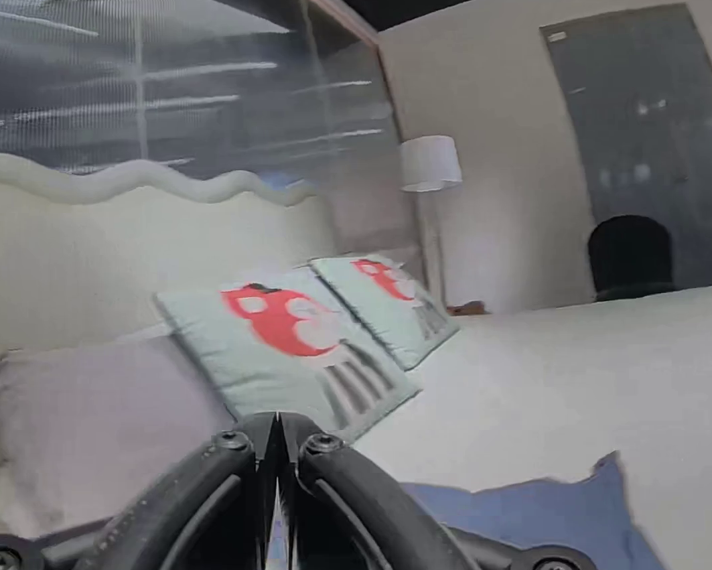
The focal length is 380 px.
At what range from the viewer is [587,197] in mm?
2463

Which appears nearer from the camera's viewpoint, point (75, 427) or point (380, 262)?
point (75, 427)

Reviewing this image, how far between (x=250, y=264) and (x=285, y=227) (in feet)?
0.866

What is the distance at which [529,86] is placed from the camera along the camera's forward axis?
8.197 ft

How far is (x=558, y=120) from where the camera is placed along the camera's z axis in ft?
8.062

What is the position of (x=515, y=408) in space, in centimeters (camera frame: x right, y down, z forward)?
(29.1, 22.1, 63.6)

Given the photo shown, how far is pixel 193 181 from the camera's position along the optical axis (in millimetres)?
1020

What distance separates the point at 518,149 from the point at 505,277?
0.964 metres

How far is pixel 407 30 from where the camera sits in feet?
9.236

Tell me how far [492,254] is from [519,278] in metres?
0.273

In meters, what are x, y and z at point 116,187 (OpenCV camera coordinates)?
(-0.585, -0.237, 0.788)

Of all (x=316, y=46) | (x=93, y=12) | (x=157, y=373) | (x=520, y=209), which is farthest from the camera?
(x=520, y=209)

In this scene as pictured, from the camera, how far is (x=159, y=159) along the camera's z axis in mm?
949

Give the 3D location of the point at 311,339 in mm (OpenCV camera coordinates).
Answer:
(-77, 97, 670)

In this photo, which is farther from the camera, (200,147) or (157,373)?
(200,147)

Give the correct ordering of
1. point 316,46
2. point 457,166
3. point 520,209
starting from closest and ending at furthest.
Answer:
point 316,46
point 457,166
point 520,209

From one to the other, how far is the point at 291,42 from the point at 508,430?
6.549ft

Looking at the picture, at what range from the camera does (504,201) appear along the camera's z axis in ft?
8.916

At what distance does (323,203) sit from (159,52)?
3.028 feet

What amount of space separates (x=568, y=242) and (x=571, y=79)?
1227mm

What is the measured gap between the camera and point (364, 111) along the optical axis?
7.950 ft

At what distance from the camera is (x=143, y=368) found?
56.1 centimetres

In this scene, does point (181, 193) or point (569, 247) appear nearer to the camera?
point (181, 193)
